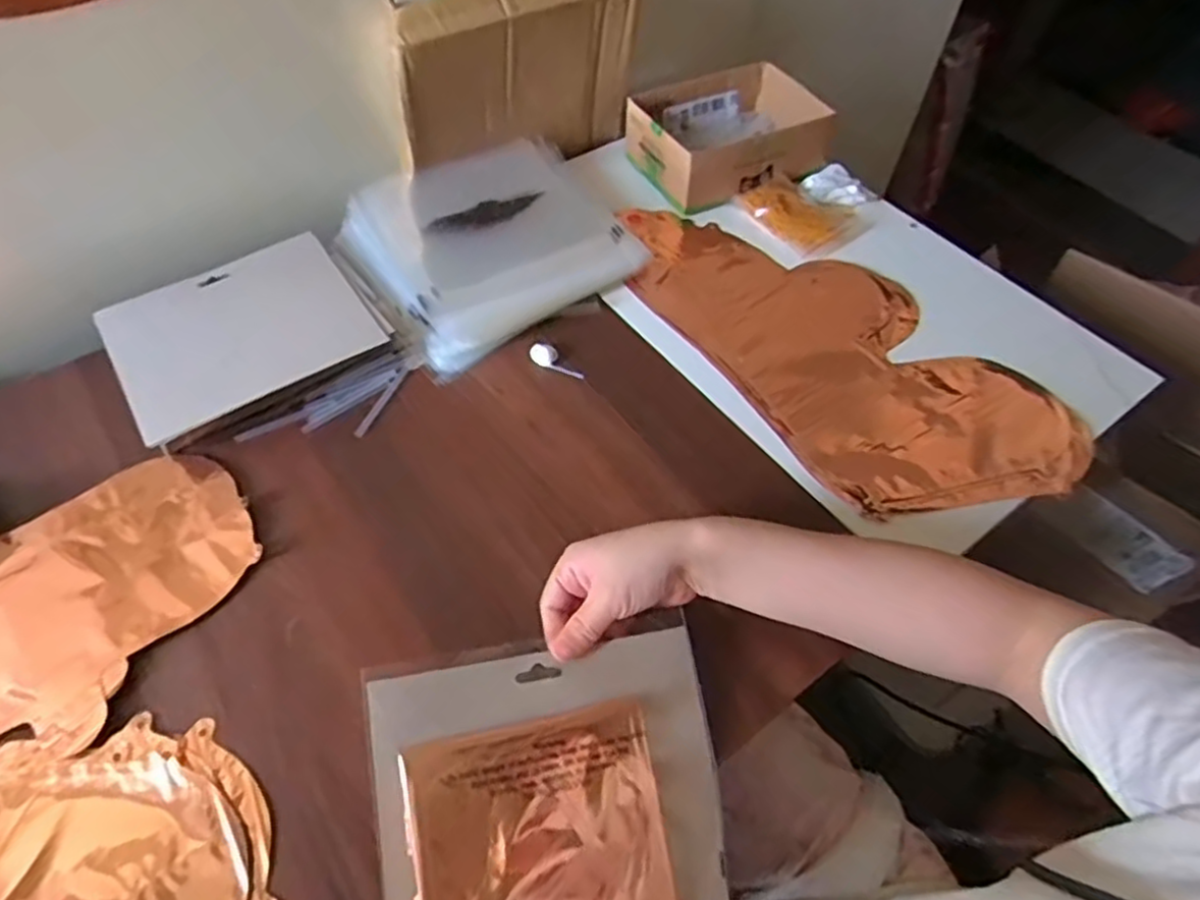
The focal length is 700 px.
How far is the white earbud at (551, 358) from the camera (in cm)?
61.1
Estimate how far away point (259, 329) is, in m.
0.585
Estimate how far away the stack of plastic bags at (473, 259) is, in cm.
68.2
